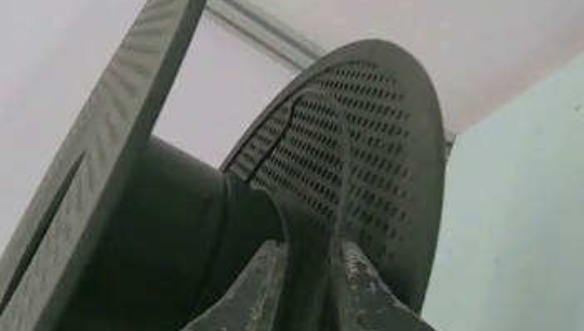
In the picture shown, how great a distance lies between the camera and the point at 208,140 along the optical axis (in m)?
0.798

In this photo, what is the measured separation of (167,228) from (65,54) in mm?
632

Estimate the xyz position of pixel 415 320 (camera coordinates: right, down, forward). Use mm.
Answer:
(18, 22, 101)

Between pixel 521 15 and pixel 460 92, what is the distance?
0.138 meters

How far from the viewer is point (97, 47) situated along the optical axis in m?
0.779

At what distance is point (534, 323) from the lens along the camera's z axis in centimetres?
51.8

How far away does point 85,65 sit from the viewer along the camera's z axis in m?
0.766

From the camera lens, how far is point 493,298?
23.17 inches

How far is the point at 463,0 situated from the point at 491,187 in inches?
7.44

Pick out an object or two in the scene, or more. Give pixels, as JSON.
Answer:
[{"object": "perforated flange", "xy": [375, 158]}]

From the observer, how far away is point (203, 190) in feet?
0.627

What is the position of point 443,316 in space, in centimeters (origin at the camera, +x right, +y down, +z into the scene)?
(13.8, 13.8, 64.5)

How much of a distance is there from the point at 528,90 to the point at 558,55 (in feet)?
0.161

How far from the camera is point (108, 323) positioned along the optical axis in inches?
6.65

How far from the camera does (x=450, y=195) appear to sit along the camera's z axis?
0.787 m
